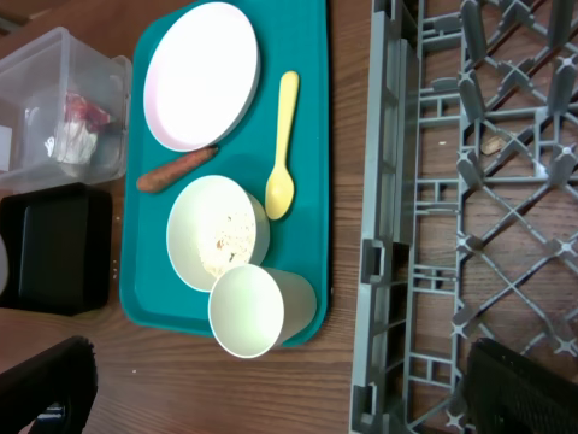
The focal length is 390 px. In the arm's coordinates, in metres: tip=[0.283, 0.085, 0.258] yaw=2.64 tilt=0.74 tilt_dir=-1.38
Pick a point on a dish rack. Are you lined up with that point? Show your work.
Dish rack: at (412, 282)
Spot straight below the gripper: (440, 293)
Error right in the picture ≈ -0.020 m
Error up in the picture ≈ 0.008 m
Picture right, in the arm's axes = (cos(yaw), sin(yaw)) = (cos(2.64), sin(2.64)) = (-0.877, 0.481)
Picture up, in the arm's axes = (-sin(yaw), cos(yaw)) = (-0.481, -0.877)
Move = error right × picture right + error up × picture up = -0.020 × (-0.877, 0.481) + 0.008 × (-0.481, -0.877) = (0.014, -0.017) m
Target = tip + move = (0.283, 0.085) + (0.014, -0.017) = (0.297, 0.068) m
Distance to move = √(0.014² + (-0.017)²) = 0.022 m
Lined up (within 0.02 m)? 0.022 ≥ 0.02, so no
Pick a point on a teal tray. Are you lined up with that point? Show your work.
Teal tray: at (164, 305)
Spot straight below the gripper: (440, 293)
Error right in the picture ≈ -0.329 m
Error up in the picture ≈ -0.030 m
Picture right, in the arm's axes = (cos(yaw), sin(yaw)) = (cos(2.64), sin(2.64)) = (-0.877, 0.481)
Picture up, in the arm's axes = (-sin(yaw), cos(yaw)) = (-0.481, -0.877)
Move = error right × picture right + error up × picture up = -0.329 × (-0.877, 0.481) + (-0.030) × (-0.481, -0.877) = (0.303, -0.132) m
Target = tip + move = (0.283, 0.085) + (0.303, -0.132) = (0.586, -0.047) m
Distance to move = √(0.303² + (-0.132)²) = 0.331 m
Lined up (within 0.02 m)? 0.331 ≥ 0.02, so no
